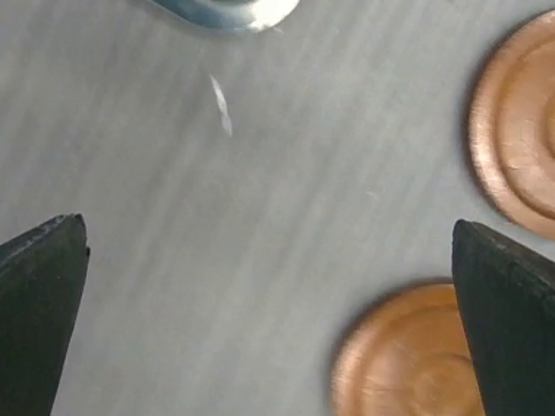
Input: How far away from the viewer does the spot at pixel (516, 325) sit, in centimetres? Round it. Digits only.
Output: 11
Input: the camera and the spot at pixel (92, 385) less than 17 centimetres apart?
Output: no
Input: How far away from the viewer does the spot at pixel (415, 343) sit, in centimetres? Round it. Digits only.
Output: 30
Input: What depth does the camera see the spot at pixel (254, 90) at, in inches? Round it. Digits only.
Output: 11
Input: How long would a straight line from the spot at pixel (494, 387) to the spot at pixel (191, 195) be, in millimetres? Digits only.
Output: 191
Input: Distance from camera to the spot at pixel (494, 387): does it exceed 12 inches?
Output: no
